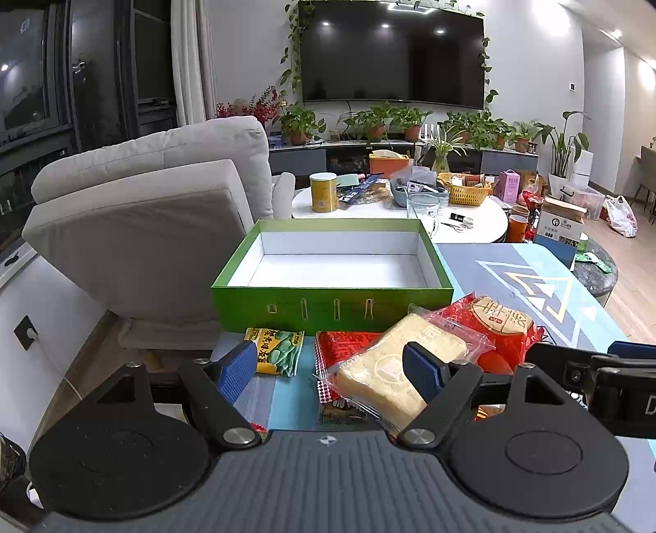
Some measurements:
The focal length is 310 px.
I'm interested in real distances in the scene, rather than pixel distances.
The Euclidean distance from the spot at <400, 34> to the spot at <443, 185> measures 6.1 feet.
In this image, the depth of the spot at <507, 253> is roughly 1.6 feet.
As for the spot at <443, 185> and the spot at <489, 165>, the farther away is the spot at <489, 165>.
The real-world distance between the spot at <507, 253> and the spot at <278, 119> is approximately 7.1 feet.
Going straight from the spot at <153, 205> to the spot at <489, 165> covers 8.6 feet.
